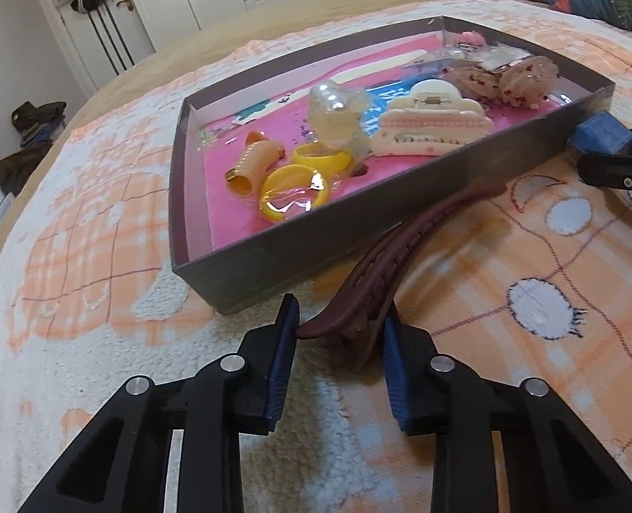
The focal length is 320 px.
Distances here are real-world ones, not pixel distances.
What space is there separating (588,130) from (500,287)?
114mm

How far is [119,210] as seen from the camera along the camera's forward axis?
230mm

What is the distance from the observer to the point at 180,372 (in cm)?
12.9

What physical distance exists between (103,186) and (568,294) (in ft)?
1.253

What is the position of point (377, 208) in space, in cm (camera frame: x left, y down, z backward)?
(-2.5, -1.9, -12.6)

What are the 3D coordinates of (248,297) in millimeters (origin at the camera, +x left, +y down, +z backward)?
(31, 19, -141)

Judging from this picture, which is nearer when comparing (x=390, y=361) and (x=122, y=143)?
(x=390, y=361)

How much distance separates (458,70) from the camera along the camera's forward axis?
6.84 inches

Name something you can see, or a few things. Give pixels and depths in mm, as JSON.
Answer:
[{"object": "dark cardboard tray", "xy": [316, 250], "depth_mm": 132}, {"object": "maroon hair clip", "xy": [404, 250], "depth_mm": 124}]

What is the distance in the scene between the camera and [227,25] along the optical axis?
0.919m

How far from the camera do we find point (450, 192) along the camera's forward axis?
13.6 cm

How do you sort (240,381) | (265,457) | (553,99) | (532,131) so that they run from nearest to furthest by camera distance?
(240,381)
(265,457)
(532,131)
(553,99)

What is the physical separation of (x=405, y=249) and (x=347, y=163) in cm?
7.6

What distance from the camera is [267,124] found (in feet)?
0.816

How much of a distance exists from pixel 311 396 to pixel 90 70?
3504 mm

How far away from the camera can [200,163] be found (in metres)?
0.229

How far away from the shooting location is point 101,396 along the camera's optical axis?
12.7 cm

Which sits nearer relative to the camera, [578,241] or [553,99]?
[578,241]
